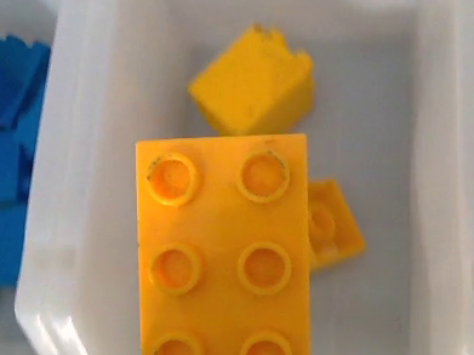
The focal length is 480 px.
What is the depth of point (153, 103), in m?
0.180
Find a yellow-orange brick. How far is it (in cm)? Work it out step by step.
Pixel: (222, 201)
Edge pixels: (141, 310), (308, 306)
Size in the image = sqrt((308 - 141)^2 + (310 - 306)^2) = 167 px
True size: about 3.0 cm
Depth = focal length * true size / size in the image = 480 * 3.0 / 167 = 8.6 cm
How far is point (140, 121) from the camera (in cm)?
16.9
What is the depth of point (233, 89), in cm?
18.4
